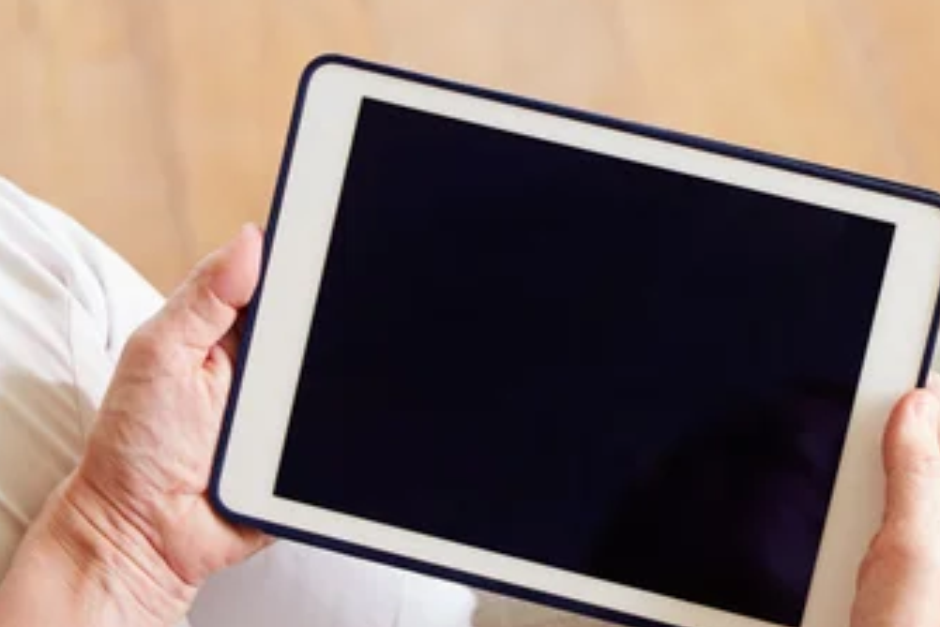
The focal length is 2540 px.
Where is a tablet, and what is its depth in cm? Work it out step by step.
Pixel: (578, 361)
Edge pixels: (263, 288), (882, 428)
Size in the image = √((882 - 263)² + (428 - 288)²) = 635 px
Real size ≈ 23.5 cm
Depth = focal length · real size / size in the image = 2540 · 23.5 / 635 = 94.0 cm
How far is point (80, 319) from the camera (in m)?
0.977
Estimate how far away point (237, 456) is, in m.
0.946
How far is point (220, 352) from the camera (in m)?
0.951
